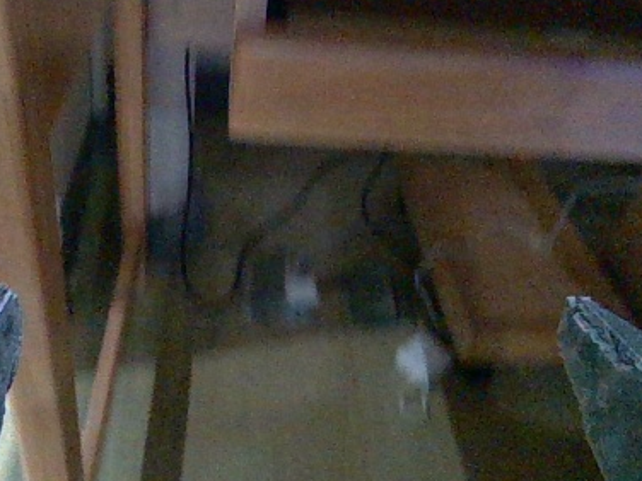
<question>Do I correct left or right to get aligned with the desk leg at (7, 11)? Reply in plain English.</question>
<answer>Relative to the end effector, the desk leg at (7, 11) falls on the left.</answer>
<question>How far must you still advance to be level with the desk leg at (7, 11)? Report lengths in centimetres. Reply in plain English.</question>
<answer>The remaining forward travel before the fingers are even with the desk leg at (7, 11) is 20.8 cm.</answer>
